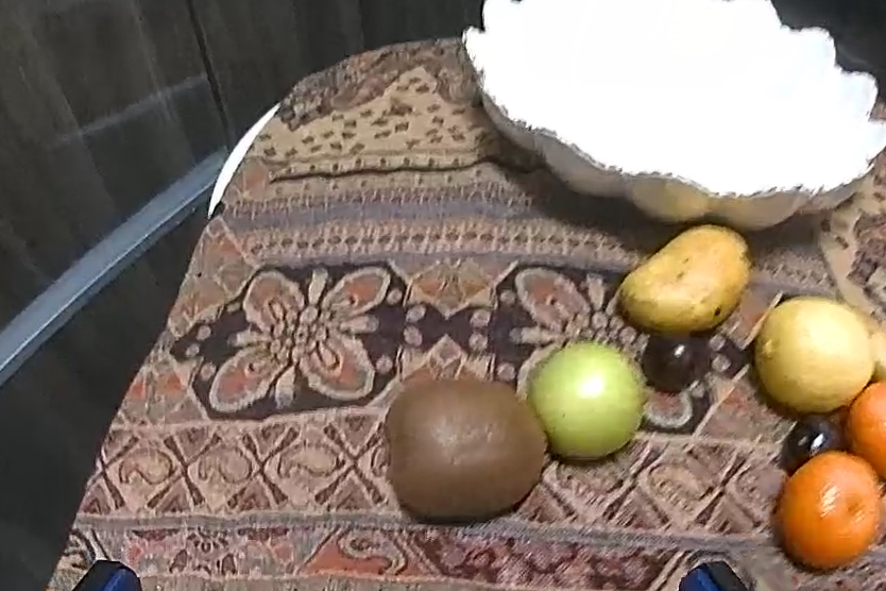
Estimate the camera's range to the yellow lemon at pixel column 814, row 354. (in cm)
25 cm
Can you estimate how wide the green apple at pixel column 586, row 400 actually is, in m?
0.05 m
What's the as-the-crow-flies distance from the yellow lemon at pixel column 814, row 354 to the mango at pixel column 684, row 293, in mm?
71 mm
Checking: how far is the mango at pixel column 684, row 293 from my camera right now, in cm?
29 cm
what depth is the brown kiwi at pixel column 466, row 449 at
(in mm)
242 mm
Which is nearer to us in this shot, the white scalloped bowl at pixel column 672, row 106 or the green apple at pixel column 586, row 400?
the green apple
